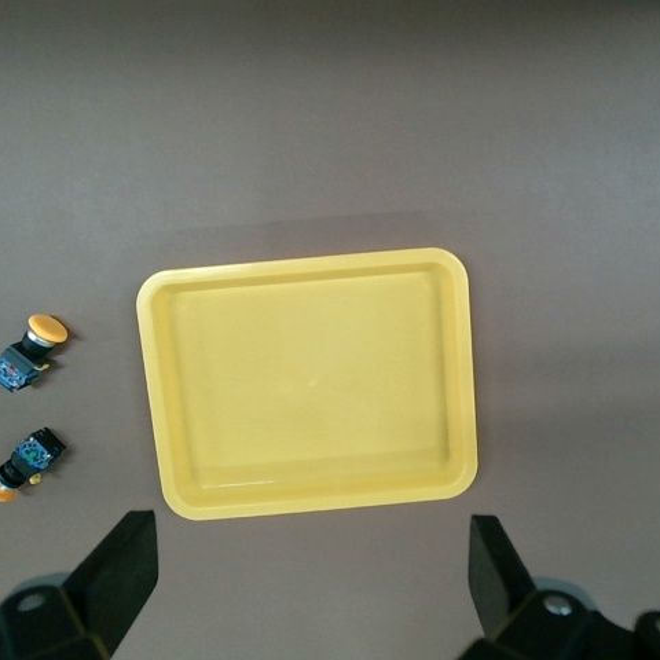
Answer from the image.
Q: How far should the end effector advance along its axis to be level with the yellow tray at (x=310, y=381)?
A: 40.9 centimeters from the fingertips.
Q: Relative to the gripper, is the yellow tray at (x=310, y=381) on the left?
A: yes
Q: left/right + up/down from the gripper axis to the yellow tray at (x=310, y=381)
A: It's 3.3 centimeters to the left and 4.1 centimeters down.
